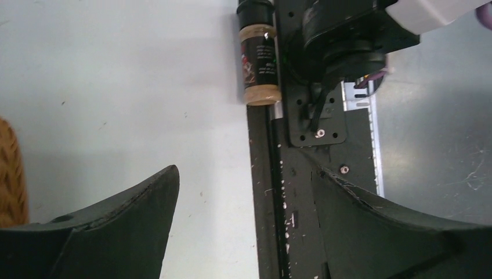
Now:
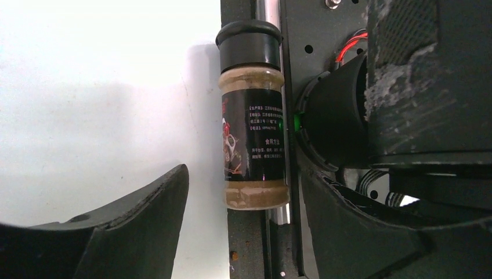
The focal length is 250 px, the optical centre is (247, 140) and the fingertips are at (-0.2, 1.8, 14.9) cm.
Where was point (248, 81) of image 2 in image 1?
[255, 32]
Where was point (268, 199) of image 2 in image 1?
[268, 94]
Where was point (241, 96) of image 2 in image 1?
[252, 41]
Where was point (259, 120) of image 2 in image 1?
[262, 53]
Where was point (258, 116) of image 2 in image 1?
[261, 51]
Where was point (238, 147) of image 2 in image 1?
[252, 68]
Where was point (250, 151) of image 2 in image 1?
[258, 70]
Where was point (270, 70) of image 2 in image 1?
[267, 26]
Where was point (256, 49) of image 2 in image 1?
[259, 14]
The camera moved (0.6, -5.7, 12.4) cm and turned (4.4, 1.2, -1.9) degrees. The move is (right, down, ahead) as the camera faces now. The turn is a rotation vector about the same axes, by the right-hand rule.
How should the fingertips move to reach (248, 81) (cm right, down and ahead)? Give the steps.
Match in image 1: (255, 32)
Lens distortion: small
Corrected for the turn = (255, 32) rotated by (-4.4, -1.2, 1.9) degrees = (253, 54)
Shift in y = 54 - 81 = -27 px
Pixels from centre = 54 - 140 = -86 px
Depth = (focal length * move down - pixels from centre * move ahead) / shift = (250 * (-5.7) - (-86) * 12.4) / (-27) = (-1425 - (-1066.4)) / (-27) = -358.6 / (-27) = 13.3 cm
Right of the camera = (x - centre x) * depth / focal length = (248 - 247) * 13.3 / 250 = 0.1 cm
Down from the camera = (y - centre y) * depth / focal length = (81 - 140) * 13.3 / 250 = -3.1 cm
From the fingertips = (right, down, depth) - fingertips = (0.1, -3.1, 13.3) - (-0.2, 1.8, 14.9) = (0.3, -4.9, -1.6) cm
If I closed now, would that point be between the fingertips? no
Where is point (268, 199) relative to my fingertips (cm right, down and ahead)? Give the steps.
Match in image 1: (268, 94)
Lens distortion: small
Corrected for the turn = (268, 94) rotated by (-4.4, -1.2, 1.9) degrees = (264, 114)
Shift in y = 114 - 199 = -85 px
Pixels from centre = 114 - 140 = -26 px
Depth = (focal length * move down - pixels from centre * move ahead) / shift = (250 * (-5.7) - (-26) * 12.4) / (-85) = (-1425 - (-322.4)) / (-85) = -1102.6 / (-85) = 13.0 cm
Right of the camera = (x - centre x) * depth / focal length = (268 - 247) * 13.0 / 250 = 1.1 cm
Down from the camera = (y - centre y) * depth / focal length = (199 - 140) * 13.0 / 250 = 3.1 cm
From the fingertips = (right, down, depth) - fingertips = (1.1, 3.1, 13.0) - (-0.2, 1.8, 14.9) = (1.3, 1.3, -1.9) cm
If I closed now, would that point be between the fingertips? yes
